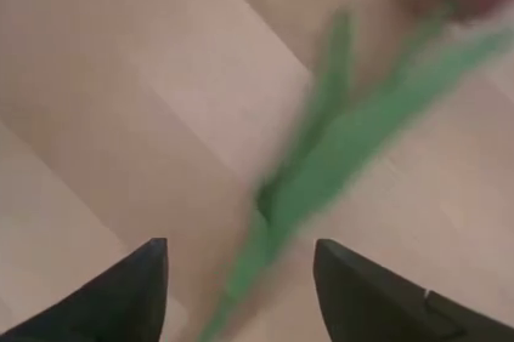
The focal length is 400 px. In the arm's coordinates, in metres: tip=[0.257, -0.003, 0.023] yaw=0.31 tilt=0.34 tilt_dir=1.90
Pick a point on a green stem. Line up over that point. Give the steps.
Green stem: at (304, 195)
Going straight down, the gripper lands at: (235, 240)
Error right in the picture: about 0.024 m
Error up in the picture: about 0.016 m
Picture right, in the arm's axes = (cos(yaw), sin(yaw)) = (cos(0.31), sin(0.31)) = (0.952, 0.305)
Picture up, in the arm's axes = (-sin(yaw), cos(yaw)) = (-0.305, 0.952)
Move = error right * picture right + error up * picture up = 0.024 * (0.952, 0.305) + 0.016 * (-0.305, 0.952) = (0.018, 0.023) m
Goal = tip + move = (0.257, -0.003) + (0.018, 0.023) = (0.275, 0.020) m
Distance to move = sqrt(0.018^2 + 0.023^2) = 0.029 m
Already lined up (within 0.02 m)? 0.029 >= 0.02, so no
